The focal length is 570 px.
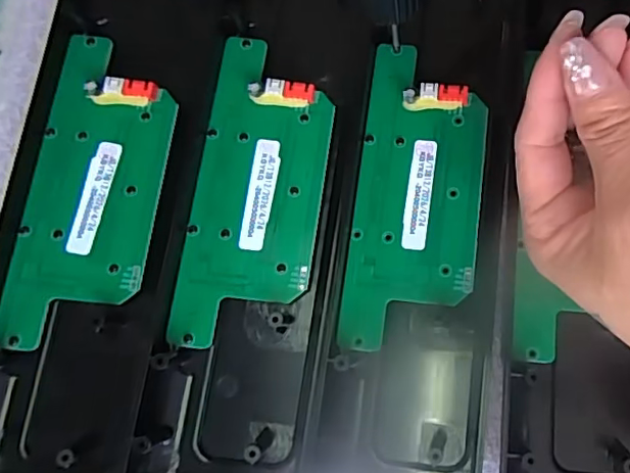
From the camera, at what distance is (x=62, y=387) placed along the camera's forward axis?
0.854ft

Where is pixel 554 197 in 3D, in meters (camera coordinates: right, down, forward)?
(0.081, -0.013, 0.181)

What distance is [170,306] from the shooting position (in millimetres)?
255

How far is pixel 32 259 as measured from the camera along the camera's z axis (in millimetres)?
266

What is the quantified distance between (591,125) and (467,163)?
0.276ft

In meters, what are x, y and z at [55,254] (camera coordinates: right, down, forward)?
(-0.106, 0.007, 0.265)

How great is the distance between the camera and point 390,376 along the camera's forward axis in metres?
0.241

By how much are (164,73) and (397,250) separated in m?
0.135

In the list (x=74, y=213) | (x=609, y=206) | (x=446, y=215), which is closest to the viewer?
(x=609, y=206)

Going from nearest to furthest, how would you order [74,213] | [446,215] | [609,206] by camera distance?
1. [609,206]
2. [446,215]
3. [74,213]

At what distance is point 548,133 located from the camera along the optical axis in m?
0.178

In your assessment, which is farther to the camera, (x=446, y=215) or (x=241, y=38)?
(x=241, y=38)

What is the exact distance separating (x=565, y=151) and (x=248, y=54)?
155 mm

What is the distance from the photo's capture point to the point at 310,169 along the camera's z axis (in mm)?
256

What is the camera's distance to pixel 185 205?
262 mm

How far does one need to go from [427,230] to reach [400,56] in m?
0.082

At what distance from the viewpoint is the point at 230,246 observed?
256 mm

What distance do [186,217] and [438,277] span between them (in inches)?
4.41

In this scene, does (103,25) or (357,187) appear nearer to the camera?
(357,187)

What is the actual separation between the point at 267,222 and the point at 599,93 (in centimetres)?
14.8

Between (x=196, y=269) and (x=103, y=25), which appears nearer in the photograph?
(x=196, y=269)

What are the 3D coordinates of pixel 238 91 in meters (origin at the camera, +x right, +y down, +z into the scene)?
(-0.033, -0.066, 0.265)

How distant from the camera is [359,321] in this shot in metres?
0.242
